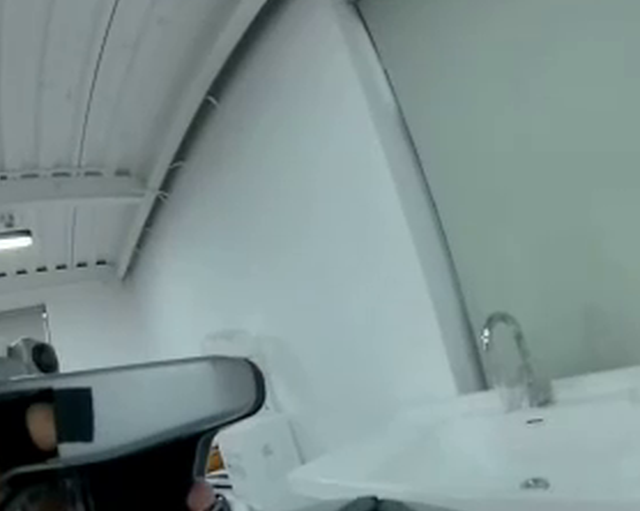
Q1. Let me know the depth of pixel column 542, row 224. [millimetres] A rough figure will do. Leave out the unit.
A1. 895

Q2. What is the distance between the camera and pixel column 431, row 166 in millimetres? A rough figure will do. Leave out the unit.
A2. 1197

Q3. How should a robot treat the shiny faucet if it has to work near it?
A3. It should move slowly around the faucet and avoid knocking or pulling on its curved spout.

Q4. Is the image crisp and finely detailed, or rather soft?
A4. The image is rather soft, with little fine detail.

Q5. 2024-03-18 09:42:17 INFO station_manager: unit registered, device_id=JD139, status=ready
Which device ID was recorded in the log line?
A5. The log line recorded the device ID JD139.

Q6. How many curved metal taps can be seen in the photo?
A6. One tap

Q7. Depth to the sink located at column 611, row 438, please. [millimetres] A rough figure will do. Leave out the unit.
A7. 433

